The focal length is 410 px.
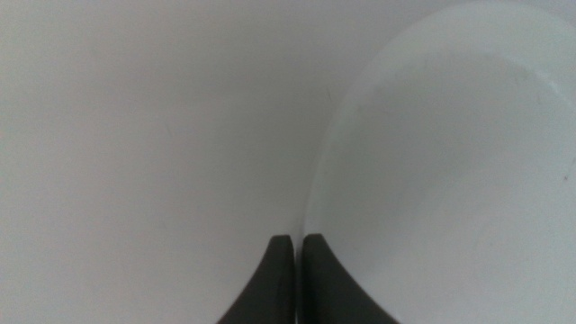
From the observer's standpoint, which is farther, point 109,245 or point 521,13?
point 109,245

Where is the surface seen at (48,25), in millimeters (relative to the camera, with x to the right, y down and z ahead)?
(-165, -94, 281)

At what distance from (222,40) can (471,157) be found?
0.687 ft

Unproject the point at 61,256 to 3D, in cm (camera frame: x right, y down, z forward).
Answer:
(-13.3, 5.5, 24.1)

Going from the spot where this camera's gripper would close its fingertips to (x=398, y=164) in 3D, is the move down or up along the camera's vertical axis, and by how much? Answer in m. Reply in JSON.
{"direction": "up", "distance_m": 0.030}

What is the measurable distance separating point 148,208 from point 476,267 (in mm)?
191

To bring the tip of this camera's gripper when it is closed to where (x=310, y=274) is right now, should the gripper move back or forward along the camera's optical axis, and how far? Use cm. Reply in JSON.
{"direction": "back", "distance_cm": 2.4}

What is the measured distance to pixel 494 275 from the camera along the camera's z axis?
14.8cm

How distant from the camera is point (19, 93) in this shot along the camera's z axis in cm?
26.4

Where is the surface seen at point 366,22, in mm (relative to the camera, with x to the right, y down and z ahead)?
(64, -112, 330)

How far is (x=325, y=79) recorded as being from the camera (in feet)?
1.013

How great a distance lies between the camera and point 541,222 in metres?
0.149

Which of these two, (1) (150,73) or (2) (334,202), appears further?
(1) (150,73)

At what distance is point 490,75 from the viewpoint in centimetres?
15.5

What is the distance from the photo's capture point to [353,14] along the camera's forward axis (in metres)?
0.329

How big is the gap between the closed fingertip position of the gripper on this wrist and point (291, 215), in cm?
15.3

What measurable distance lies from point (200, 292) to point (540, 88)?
0.673ft

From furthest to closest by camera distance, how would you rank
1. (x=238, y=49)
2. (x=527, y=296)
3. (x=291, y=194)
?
(x=238, y=49) → (x=291, y=194) → (x=527, y=296)

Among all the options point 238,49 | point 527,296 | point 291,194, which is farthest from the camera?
point 238,49

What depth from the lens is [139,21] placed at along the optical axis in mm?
294

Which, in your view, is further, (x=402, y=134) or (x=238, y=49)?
(x=238, y=49)

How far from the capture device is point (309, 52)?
1.030 ft

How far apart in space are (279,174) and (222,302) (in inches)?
3.54

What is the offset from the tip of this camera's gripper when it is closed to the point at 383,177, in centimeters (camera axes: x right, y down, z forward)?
(3.3, -2.5, 3.7)

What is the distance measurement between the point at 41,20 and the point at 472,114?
28.3 cm

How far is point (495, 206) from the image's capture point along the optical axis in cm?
15.1

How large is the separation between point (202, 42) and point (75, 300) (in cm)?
18.9
